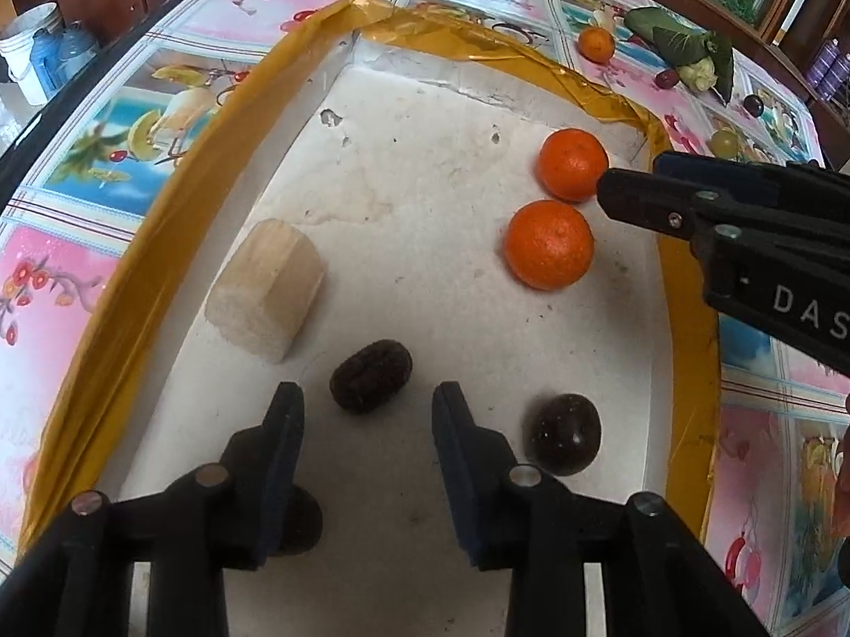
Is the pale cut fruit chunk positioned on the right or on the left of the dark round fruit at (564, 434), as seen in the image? left
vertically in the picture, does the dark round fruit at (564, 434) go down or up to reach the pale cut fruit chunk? up
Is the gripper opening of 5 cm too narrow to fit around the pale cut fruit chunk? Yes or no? no
